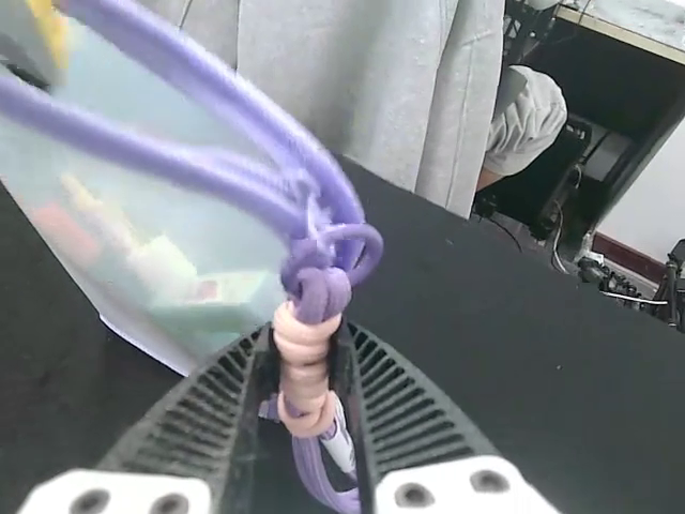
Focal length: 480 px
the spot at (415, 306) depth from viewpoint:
32 cm
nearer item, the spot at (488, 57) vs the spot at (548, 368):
The spot at (548, 368)
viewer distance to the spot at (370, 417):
9 cm
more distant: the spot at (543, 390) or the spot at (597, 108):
The spot at (597, 108)
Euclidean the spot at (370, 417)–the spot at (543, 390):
24 cm
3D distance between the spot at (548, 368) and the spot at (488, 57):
37 cm
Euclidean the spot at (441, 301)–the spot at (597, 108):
127 cm
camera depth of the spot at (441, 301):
33 cm
